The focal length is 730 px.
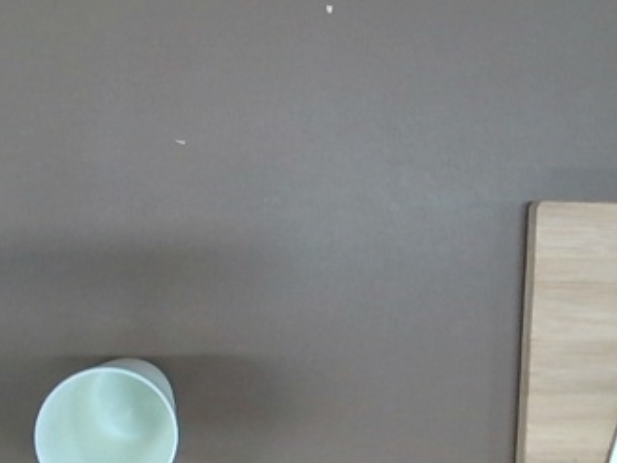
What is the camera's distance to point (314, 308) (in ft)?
1.547

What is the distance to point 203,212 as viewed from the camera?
467 mm

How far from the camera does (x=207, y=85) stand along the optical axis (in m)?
0.468

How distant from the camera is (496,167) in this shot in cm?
47.9

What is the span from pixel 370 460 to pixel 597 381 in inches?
6.20

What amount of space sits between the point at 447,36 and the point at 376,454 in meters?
0.277

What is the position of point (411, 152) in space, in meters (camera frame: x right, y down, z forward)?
(0.067, -0.050, 0.476)

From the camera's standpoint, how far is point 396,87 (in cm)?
47.5

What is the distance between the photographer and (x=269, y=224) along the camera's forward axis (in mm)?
470

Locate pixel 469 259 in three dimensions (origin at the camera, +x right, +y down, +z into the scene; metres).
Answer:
(0.106, 0.019, 0.478)

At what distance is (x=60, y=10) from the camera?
462 millimetres

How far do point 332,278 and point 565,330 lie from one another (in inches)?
6.10

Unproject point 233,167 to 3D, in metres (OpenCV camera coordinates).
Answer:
(-0.048, -0.040, 0.468)

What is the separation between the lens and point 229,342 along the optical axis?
1.535 ft

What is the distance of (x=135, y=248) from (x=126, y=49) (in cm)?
12.5

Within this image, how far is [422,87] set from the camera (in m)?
0.476

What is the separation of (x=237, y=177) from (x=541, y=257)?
7.95 inches

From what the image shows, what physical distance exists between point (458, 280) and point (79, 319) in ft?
0.811
